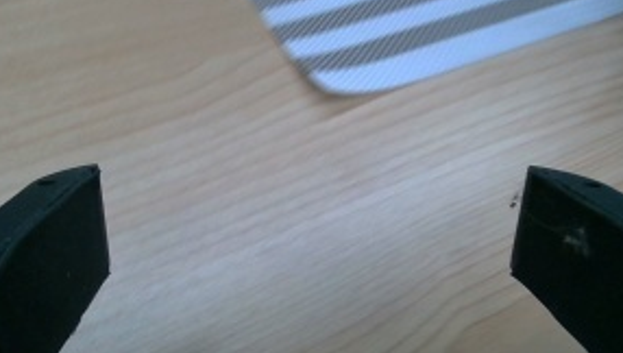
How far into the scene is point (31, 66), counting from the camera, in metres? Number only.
0.166
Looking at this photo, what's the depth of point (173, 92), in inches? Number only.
6.4
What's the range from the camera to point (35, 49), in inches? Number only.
6.7
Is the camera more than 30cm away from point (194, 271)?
No
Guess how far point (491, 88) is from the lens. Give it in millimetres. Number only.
176
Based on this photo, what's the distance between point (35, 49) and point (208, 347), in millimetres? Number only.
133
